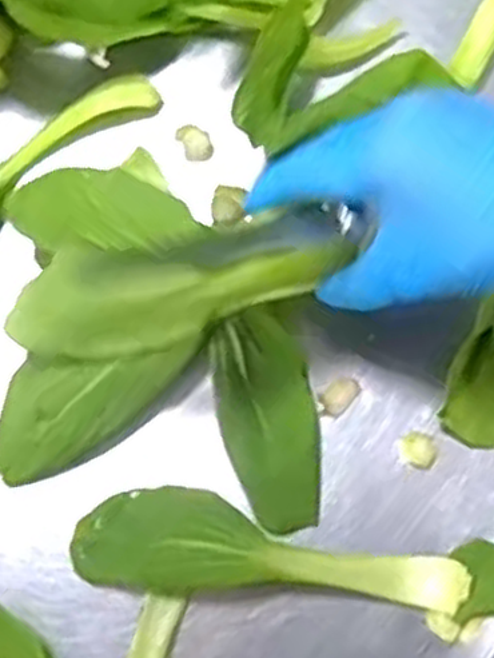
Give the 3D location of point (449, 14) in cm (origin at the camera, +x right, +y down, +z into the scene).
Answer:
(10.6, -16.5, 50.8)

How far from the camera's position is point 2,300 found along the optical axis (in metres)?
0.471

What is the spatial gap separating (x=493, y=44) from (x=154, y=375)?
248 mm

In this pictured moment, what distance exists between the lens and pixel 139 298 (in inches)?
16.50

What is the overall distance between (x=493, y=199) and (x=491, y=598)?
0.179 m

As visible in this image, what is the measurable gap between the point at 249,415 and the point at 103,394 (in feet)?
0.223

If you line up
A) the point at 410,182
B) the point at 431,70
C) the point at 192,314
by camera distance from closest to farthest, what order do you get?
the point at 410,182, the point at 192,314, the point at 431,70

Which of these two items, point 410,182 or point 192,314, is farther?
point 192,314

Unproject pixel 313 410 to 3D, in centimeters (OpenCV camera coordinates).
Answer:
(3.1, 3.9, 44.8)

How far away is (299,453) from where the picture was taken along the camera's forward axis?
43.8cm

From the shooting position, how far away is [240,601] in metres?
0.428

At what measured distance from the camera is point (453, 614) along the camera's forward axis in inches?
16.68

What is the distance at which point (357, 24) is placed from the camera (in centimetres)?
51.4

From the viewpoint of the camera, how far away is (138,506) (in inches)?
17.20

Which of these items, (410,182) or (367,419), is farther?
(367,419)

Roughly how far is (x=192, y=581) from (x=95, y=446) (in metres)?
0.077

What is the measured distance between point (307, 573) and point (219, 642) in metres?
0.054

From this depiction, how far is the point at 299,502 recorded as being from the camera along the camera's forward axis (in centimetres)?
43.6

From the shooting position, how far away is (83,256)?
420mm

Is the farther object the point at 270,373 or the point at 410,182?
the point at 270,373

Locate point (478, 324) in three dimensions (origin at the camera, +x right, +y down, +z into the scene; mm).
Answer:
(107, -2, 445)

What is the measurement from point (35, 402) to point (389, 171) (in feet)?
0.634

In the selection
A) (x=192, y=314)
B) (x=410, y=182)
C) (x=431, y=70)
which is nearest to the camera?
(x=410, y=182)
